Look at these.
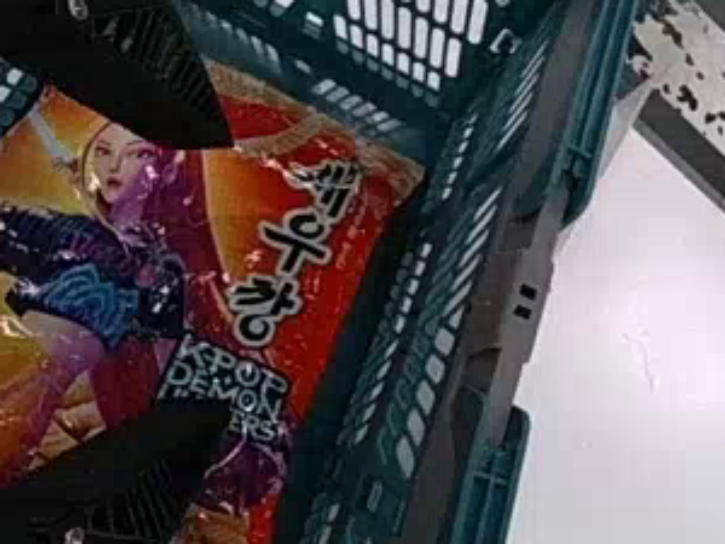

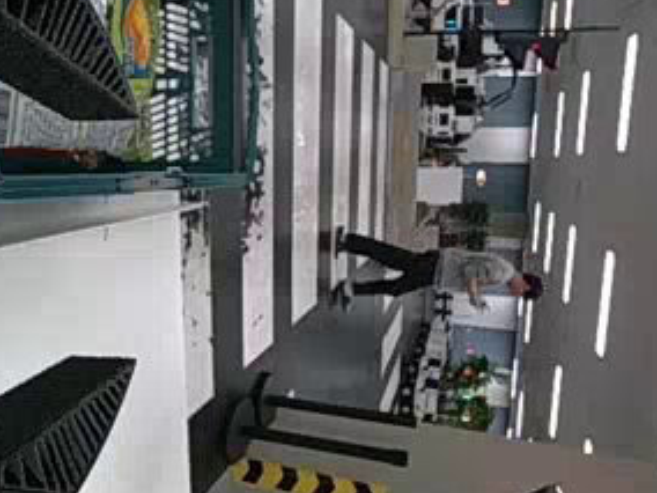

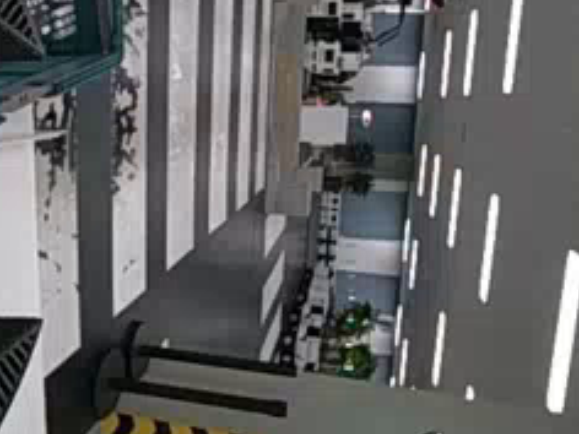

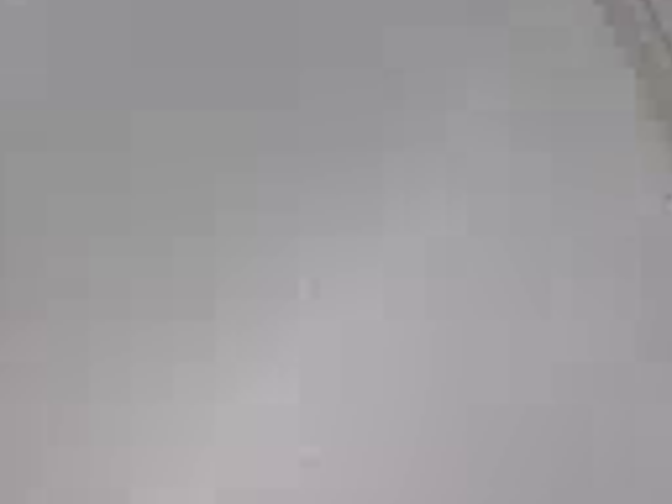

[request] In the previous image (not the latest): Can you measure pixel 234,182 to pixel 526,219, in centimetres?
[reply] 273.5 cm
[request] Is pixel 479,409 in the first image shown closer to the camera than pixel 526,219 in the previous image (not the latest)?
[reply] yes
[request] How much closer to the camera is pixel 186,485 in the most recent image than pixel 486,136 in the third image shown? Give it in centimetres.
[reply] 672.9 cm
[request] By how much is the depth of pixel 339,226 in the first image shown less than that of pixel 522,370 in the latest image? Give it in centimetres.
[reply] 11.2 cm
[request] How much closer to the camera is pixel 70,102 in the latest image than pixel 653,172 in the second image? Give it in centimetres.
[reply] 446.4 cm
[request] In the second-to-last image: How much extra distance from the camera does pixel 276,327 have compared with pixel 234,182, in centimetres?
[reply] 388.6 cm
